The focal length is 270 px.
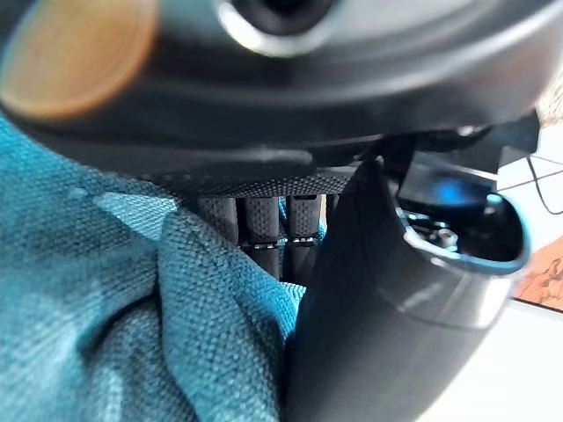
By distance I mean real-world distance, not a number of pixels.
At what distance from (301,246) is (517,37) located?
0.328ft

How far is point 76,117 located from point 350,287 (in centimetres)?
6.7

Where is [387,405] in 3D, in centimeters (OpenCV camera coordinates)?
(2.3, 4.6, 6.7)

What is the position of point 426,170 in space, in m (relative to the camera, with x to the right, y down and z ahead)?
(0.031, -0.012, 0.063)

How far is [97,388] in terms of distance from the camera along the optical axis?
6.7cm

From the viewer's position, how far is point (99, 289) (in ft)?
0.22

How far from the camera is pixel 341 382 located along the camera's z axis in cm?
6.7

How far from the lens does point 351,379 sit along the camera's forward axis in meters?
0.07

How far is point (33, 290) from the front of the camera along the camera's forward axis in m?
0.06

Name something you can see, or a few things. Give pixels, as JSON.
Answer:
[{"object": "blue fabric", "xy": [106, 308]}]

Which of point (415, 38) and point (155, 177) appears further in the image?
point (155, 177)

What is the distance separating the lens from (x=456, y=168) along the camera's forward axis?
0.06m

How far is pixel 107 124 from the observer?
0.171 ft

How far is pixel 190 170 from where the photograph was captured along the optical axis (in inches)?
2.64

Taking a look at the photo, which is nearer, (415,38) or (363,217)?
(415,38)

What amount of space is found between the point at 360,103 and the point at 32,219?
0.08m
